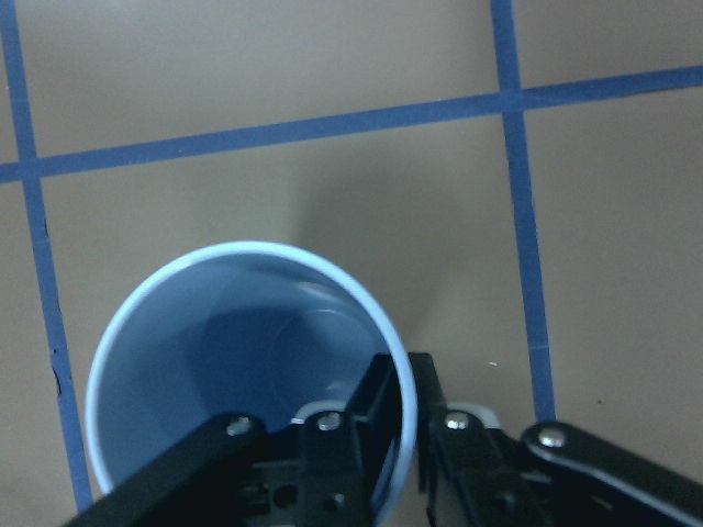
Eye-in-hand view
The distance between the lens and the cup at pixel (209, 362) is 19.4 cm.
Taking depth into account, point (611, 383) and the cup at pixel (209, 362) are 18.2 cm apart.
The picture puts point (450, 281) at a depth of 24.3 cm.
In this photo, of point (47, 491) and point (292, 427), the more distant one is point (47, 491).
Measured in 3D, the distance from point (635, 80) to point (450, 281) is 12.2 cm.
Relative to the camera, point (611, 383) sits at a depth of 24.1 cm.
